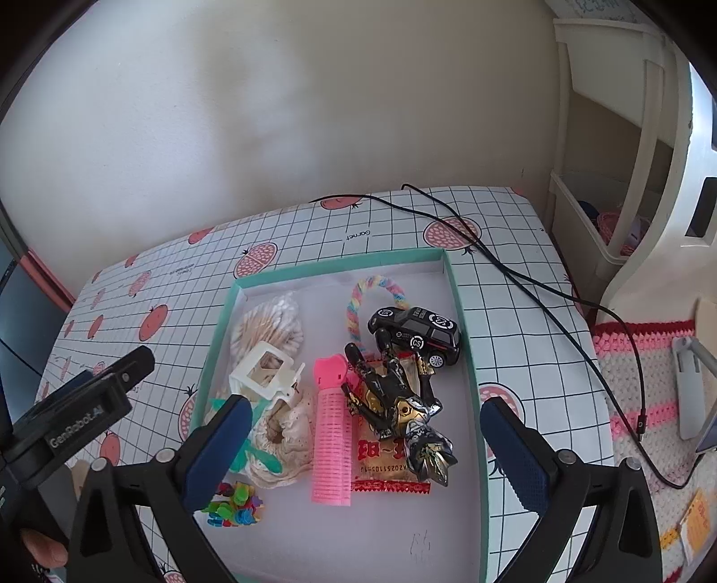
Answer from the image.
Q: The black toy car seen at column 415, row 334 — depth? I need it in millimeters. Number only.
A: 195
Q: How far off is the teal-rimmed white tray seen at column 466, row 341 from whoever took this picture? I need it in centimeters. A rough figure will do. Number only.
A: 19
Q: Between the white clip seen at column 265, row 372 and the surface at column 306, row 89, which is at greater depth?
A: surface at column 306, row 89
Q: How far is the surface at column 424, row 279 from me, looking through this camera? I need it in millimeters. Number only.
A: 262
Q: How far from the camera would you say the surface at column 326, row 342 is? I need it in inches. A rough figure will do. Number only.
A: 10
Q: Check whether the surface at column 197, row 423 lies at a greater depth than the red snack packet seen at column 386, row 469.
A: yep
